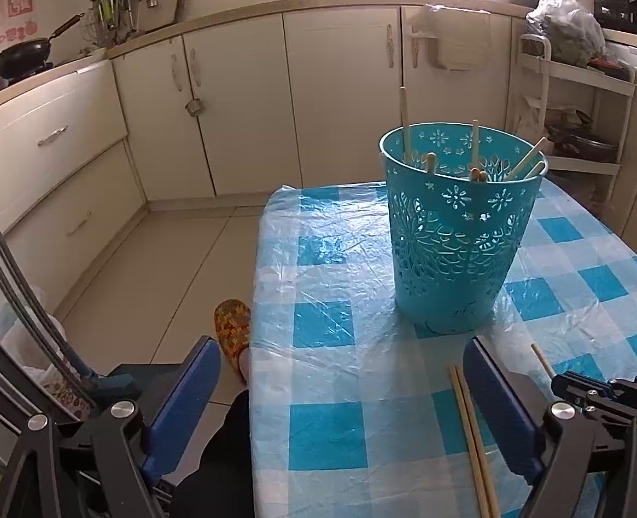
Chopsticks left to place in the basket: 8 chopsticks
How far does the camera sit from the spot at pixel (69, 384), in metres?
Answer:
By my estimate, the spot at pixel (69, 384) is 0.447m from the camera.
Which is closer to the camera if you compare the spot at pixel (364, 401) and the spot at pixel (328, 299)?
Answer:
In the comparison between the spot at pixel (364, 401) and the spot at pixel (328, 299), the closer to the camera is the spot at pixel (364, 401).
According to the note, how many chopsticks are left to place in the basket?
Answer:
There are 8 chopsticks left to place in the basket.
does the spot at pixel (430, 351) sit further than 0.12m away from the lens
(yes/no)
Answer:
Yes.
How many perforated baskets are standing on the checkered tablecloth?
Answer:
There is one perforated basket on the tablecloth.
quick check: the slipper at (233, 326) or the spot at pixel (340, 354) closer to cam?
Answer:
Between the spot at pixel (340, 354) and the slipper at (233, 326), the nearer to the camera turns out to be the spot at pixel (340, 354).
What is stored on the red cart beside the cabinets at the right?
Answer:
The cart is white rather than red, and it holds a plastic bag and some dark cookware.
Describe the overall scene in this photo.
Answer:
This is a kitchen with cream-coloured cabinets and a light tiled floor. In the foreground, a table with a blue and white checkered cover holds a turquoise perforated basket with wooden sticks in it, and more sticks lie on the table. Dark gripper jaws with blue pads reach in from the lower edges, and a person's patterned slipper is visible beside the table.
